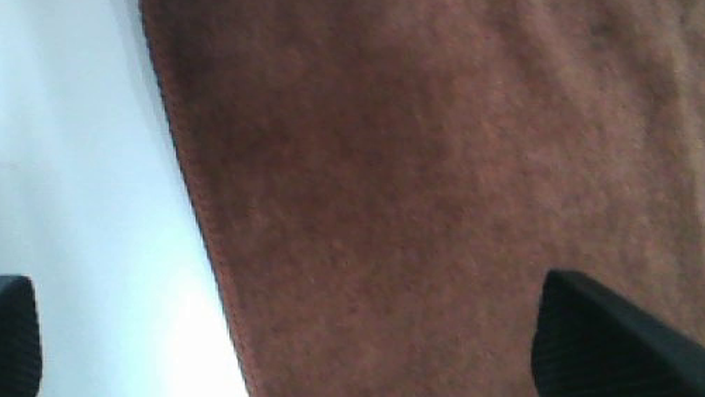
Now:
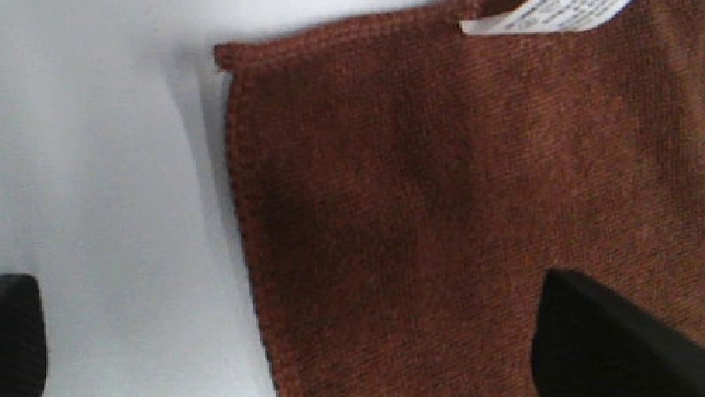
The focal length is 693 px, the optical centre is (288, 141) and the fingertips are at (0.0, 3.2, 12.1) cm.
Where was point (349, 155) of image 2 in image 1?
[243, 26]
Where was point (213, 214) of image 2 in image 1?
[138, 76]
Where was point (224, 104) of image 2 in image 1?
out of view
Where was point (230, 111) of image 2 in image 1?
out of view
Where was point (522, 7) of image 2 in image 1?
out of view
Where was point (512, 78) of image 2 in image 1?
out of view
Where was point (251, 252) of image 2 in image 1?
[174, 120]
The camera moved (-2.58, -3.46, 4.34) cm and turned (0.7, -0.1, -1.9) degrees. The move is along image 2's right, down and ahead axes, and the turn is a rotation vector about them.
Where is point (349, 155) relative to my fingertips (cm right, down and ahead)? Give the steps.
In image 1: (243, 26)
Lens distortion: small
Corrected for the turn = (243, 26) rotated by (-0.7, 0.1, 1.9) degrees = (248, 33)
Disparity in y = 33 - 155 = -122 px
Pixels from centre = 33 - 141 = -108 px
Depth = (focal length × move down - pixels from centre × move ahead) / disparity = (693 × (-3.46) - (-108) × 4.34) / (-122) = (-2397.78 - (-468.72)) / (-122) = -1929.06 / (-122) = 15.8 cm
Right of the camera = (x - centre x) × depth / focal length = (349 - 288) × 15.8 / 693 = 1.4 cm
Down from the camera = (y - centre y) × depth / focal length = (155 - 141) × 15.8 / 693 = 0.3 cm
From the fingertips = (right, down, depth) - fingertips = (1.4, 0.3, 15.8) - (0.0, 3.2, 12.1) = (1.4, -2.9, 3.7) cm
Between the fingers? no
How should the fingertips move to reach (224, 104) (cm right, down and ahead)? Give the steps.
In image 1: out of view, so can't triangulate
Depth ≈ 14.6 cm
Right of the camera = (x - centre x) × depth / focal length = (224 - 288) × 14.6 / 693 = -1.3 cm
Down from the camera = (y - centre y) × depth / focal length = (104 - 141) × 14.6 / 693 = -0.8 cm
From the fingertips = (right, down, depth) - fingertips = (-1.3, -0.8, 14.6) - (0.0, 3.2, 12.1) = (-1.3, -4.0, 2.5) cm
Between the fingers? no
